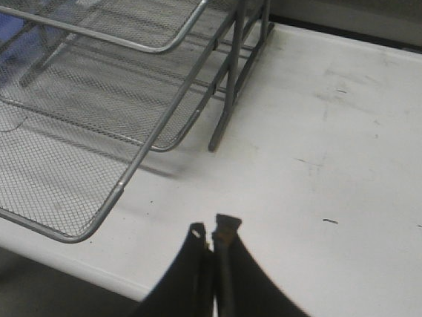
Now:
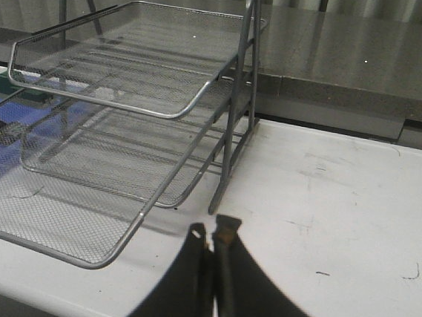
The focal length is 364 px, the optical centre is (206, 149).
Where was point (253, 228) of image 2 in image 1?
[257, 168]
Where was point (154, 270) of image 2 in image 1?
[148, 218]
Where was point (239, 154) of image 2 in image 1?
[248, 73]
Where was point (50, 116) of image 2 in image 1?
[25, 32]
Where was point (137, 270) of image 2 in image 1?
[130, 218]
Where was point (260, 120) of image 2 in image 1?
[276, 25]
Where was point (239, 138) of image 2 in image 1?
[249, 52]
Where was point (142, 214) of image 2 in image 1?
[121, 183]
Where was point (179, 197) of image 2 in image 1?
[174, 138]
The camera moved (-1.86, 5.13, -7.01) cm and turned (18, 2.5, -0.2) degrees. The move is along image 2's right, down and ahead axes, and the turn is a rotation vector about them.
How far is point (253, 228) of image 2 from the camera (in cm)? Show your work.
In image 1: (257, 168)
Lens distortion: small
With the camera's turn undone = (257, 168) rotated by (-18, -2.5, 0.2) degrees = (243, 288)
Parallax in y = 288 - 228 = 60 px
Pixels from centre = 288 - 149 = 139 px
Depth = (focal length * move down - pixels from centre * move ahead) / parallax = (364 * 5.13 - 139 * (-7.01)) / 60 = (1867.32 - (-974.39)) / 60 = 2841.71 / 60 = 47.4 cm
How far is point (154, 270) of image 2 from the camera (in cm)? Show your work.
In image 1: (148, 218)
Lens distortion: small
With the camera's turn undone = (148, 218) rotated by (-18, -2.5, 0.2) degrees = (123, 350)
Parallax in y = 350 - 270 = 80 px
Pixels from centre = 350 - 149 = 201 px
Depth = (focal length * move down - pixels from centre * move ahead) / parallax = (364 * 5.13 - 201 * (-7.01)) / 80 = (1867.32 - (-1409.01)) / 80 = 3276.33 / 80 = 41.0 cm
